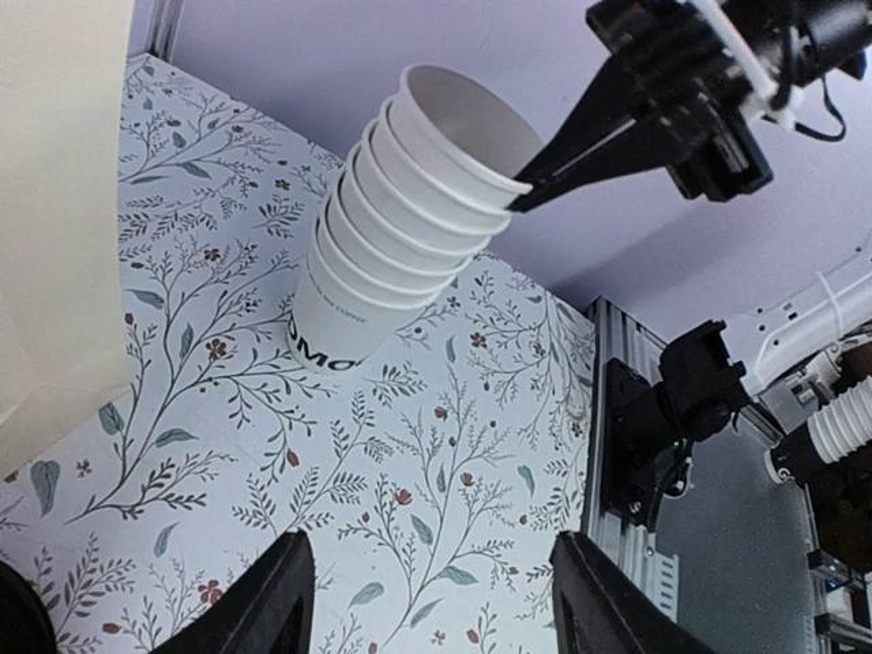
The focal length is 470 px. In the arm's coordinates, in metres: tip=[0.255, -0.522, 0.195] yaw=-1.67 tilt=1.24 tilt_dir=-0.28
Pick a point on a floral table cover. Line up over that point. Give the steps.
Floral table cover: at (428, 469)
Spot straight below the gripper: (277, 614)
Gap right in the picture ≈ 0.094 m
Gap up in the picture ≈ 0.117 m
Picture right, in the arm's axes = (cos(yaw), sin(yaw)) = (cos(-1.67), sin(-1.67)) = (-0.099, -0.995)
Picture up, in the arm's axes = (-sin(yaw), cos(yaw)) = (0.995, -0.099)
Move = gap right × picture right + gap up × picture up = 0.094 × (-0.099, -0.995) + 0.117 × (0.995, -0.099) = (0.107, -0.105) m
New position = tip + move = (0.255, -0.522) + (0.107, -0.105) = (0.362, -0.627) m
Length of the move = √(0.107² + (-0.105)²) = 0.150 m
Lined up already (within 0.02 m)? 0.150 ≥ 0.02, so no
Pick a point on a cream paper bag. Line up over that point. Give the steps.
Cream paper bag: at (71, 378)
Spot straight below the gripper: (277, 614)
Gap right in the picture ≈ -0.140 m
Gap up in the picture ≈ 0.081 m
Picture right, in the arm's axes = (cos(yaw), sin(yaw)) = (cos(-1.67), sin(-1.67)) = (-0.099, -0.995)
Picture up, in the arm's axes = (-sin(yaw), cos(yaw)) = (0.995, -0.099)
Move = gap right × picture right + gap up × picture up = -0.140 × (-0.099, -0.995) + 0.081 × (0.995, -0.099) = (0.094, 0.131) m
New position = tip + move = (0.255, -0.522) + (0.094, 0.131) = (0.349, -0.391) m
Length of the move = √(0.094² + 0.131²) = 0.161 m
Lined up already (within 0.02 m)? 0.161 ≥ 0.02, so no
